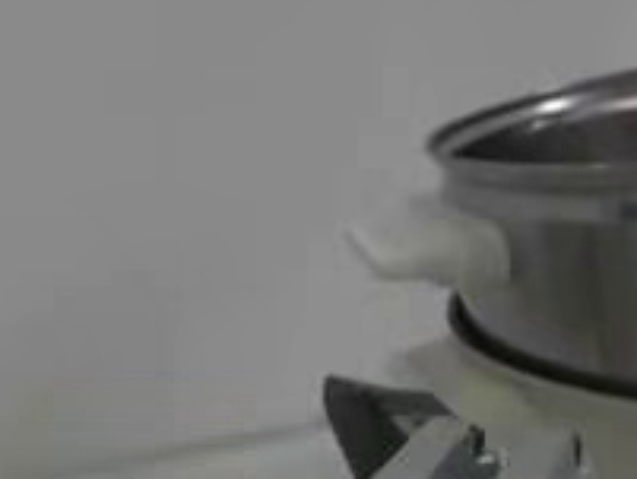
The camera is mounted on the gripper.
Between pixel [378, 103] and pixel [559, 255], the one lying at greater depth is pixel [378, 103].
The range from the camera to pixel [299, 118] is 0.716 meters.
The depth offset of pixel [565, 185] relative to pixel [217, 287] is -0.393 meters.
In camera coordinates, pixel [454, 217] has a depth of 0.384 meters.
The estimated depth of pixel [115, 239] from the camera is 0.715 meters.
